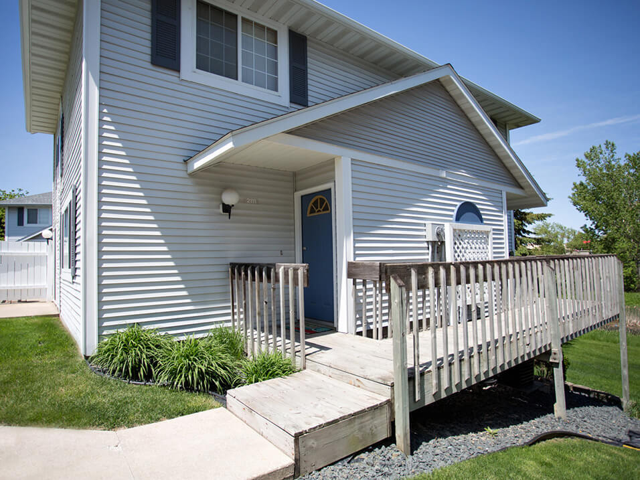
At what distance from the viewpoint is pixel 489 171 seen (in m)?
8.77

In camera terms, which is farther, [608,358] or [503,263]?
[608,358]

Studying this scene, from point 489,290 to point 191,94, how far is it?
15.4 ft

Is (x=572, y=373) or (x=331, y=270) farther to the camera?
(x=572, y=373)

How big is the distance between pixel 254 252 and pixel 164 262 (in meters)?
1.37

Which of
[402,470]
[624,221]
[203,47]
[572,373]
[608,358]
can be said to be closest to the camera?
[402,470]

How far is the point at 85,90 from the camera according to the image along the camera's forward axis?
15.4 ft

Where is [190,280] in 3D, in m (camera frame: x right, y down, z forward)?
(-1.78, 0.56, 5.36)

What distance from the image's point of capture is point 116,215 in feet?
15.8

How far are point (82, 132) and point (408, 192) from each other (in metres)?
5.02

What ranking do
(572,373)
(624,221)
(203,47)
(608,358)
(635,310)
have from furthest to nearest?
(624,221) > (635,310) > (608,358) > (572,373) > (203,47)

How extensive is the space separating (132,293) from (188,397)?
1.79m

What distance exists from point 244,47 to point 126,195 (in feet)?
9.88

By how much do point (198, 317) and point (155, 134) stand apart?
2.53m

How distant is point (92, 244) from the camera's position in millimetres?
4637

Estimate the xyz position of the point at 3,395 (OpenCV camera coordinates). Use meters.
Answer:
(-2.87, 1.41, 3.53)

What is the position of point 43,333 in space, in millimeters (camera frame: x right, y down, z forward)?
(-4335, 1468, 6109)

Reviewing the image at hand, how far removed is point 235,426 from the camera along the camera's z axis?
3.19 metres

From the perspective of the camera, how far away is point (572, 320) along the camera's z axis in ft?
18.7

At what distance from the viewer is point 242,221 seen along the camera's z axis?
596 centimetres

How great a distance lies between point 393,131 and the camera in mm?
6773

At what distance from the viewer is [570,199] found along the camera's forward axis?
30.2 metres

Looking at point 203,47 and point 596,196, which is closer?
point 203,47
